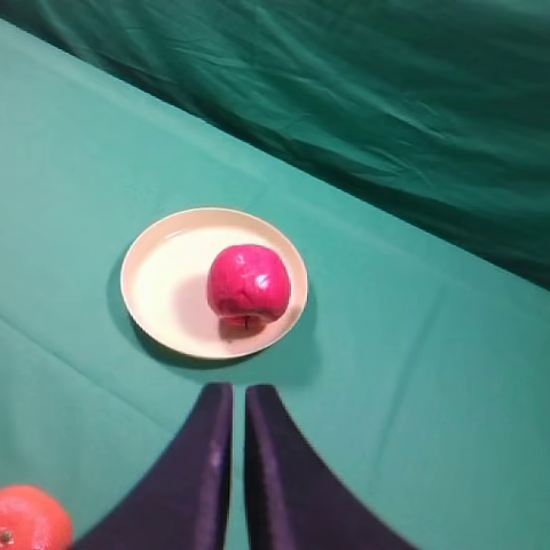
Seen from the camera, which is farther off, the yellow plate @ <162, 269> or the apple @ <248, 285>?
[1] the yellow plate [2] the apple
1
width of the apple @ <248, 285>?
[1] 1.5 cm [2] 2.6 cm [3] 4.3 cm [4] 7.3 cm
4
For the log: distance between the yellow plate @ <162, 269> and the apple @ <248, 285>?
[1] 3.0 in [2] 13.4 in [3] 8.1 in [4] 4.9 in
4
